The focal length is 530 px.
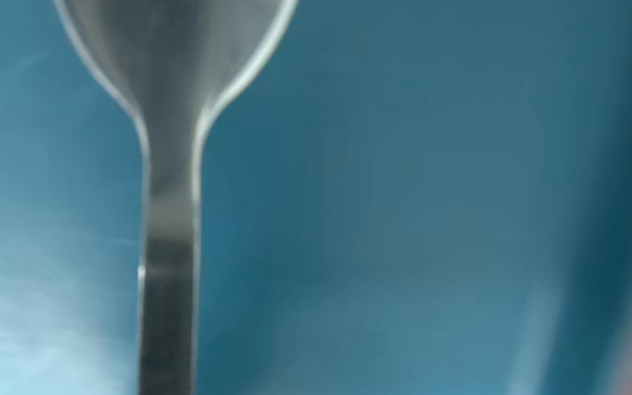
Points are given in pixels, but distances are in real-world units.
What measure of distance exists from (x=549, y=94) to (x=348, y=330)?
0.048m

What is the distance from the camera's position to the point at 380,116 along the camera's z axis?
0.096 meters

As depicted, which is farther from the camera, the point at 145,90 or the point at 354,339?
the point at 354,339

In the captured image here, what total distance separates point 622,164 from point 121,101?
3.16 inches

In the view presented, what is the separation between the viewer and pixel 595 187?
0.106 metres

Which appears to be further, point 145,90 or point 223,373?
point 223,373

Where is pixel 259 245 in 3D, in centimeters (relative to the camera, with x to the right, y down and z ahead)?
(-1.1, 0.8, 9.7)

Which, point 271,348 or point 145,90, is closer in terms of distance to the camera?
point 145,90

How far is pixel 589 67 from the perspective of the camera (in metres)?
0.101

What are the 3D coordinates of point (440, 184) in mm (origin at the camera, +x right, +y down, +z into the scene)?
(19, -1, 101)

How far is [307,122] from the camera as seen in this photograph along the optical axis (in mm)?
93

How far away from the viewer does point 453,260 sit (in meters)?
0.106

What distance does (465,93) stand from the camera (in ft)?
0.321

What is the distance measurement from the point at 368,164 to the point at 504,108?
0.071 ft

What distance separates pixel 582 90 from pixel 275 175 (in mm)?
48

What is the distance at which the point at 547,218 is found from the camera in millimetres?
107

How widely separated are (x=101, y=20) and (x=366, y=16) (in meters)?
0.040

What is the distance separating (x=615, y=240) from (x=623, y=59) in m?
0.027

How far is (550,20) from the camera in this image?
0.098 m

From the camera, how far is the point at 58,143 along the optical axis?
0.084m

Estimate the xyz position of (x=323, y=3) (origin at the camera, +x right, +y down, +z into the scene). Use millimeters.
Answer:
(0, -26, 89)
